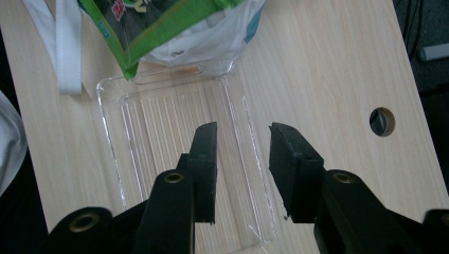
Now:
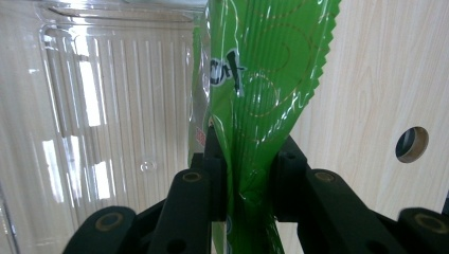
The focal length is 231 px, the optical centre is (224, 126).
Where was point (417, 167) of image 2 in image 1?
[397, 138]
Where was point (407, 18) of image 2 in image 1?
[334, 42]
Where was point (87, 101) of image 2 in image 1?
[148, 135]
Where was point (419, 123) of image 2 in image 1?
[379, 104]
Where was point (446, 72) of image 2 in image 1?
[379, 67]
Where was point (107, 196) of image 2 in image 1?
hidden
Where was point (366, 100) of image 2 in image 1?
[331, 97]
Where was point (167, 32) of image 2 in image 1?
[189, 85]
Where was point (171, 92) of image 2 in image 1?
[198, 119]
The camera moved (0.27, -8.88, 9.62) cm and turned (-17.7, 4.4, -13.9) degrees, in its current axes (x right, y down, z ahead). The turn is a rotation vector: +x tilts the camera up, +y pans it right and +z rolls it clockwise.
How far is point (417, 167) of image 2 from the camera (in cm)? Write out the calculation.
In image 1: (397, 138)
Lens distortion: small
Corrected for the turn = (397, 138) rotated by (17.7, -4.4, 13.9) degrees = (373, 105)
Shift in y = 105 - 167 = -62 px
Pixels from centre = 105 - 126 = -21 px
Depth = (focal length * move down - pixels from centre * move ahead) / shift = (231 * (-8.88) - (-21) * 9.62) / (-62) = (-2051.28 - (-202.02)) / (-62) = -1849.26 / (-62) = 29.8 cm
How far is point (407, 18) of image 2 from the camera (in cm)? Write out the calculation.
In image 1: (334, 42)
Lens distortion: small
Corrected for the turn = (334, 42) rotated by (17.7, -4.4, 13.9) degrees = (356, -13)
Shift in x = 356 - 407 = -51 px
Pixels from centre = 356 - 224 = 132 px
Depth = (focal length * move right - pixels from centre * move ahead) / shift = (231 * 0.27 - 132 * 9.62) / (-51) = (62.37 - 1269.84) / (-51) = -1207.47 / (-51) = 23.7 cm
